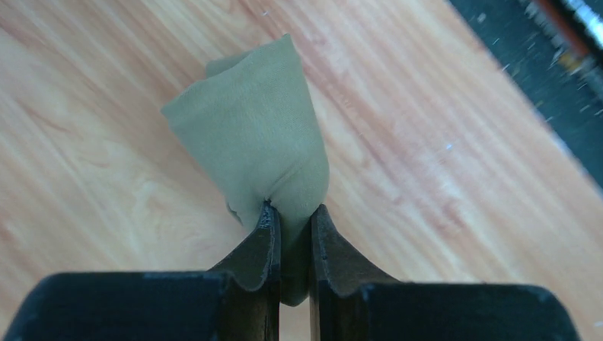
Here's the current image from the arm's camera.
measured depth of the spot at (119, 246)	18 cm.
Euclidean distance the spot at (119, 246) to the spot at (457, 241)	18 cm.
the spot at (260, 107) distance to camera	13 cm.
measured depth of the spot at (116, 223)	17 cm.
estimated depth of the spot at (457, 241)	16 cm.
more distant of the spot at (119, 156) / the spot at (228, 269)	The spot at (119, 156).
